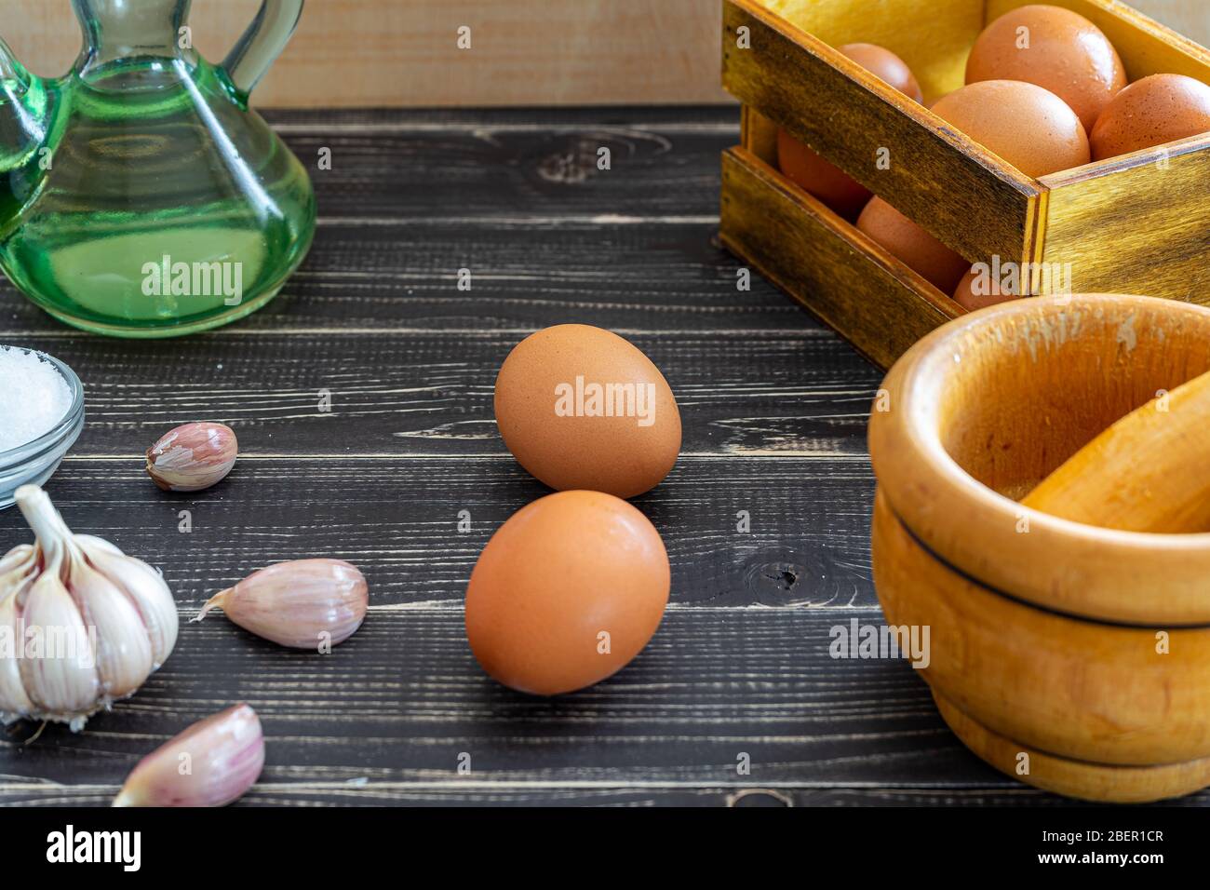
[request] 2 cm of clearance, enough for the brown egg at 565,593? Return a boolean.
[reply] False
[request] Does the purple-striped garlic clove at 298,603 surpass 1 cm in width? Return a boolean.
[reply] True
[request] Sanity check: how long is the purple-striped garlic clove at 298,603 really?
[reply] 4.3 cm.
